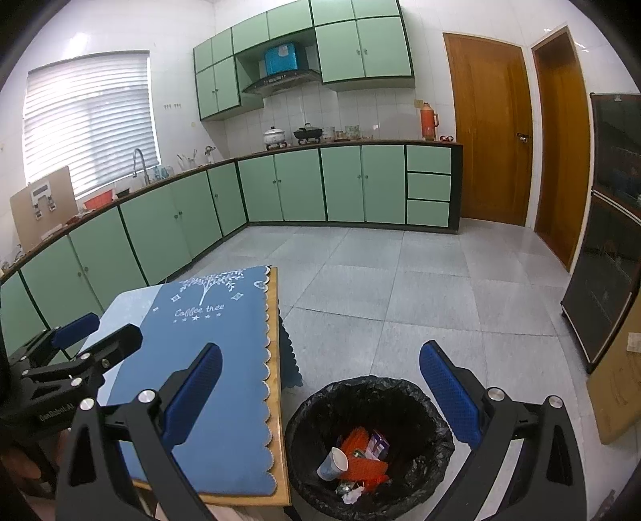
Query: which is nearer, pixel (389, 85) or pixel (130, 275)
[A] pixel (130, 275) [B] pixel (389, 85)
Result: A
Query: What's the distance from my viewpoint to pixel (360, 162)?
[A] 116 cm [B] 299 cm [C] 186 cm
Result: C
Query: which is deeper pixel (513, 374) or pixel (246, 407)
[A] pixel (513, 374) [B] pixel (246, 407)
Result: A
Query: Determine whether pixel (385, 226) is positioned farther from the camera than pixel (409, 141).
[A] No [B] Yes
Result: B
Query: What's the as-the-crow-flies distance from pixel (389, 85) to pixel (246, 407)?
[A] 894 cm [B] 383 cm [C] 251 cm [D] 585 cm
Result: C
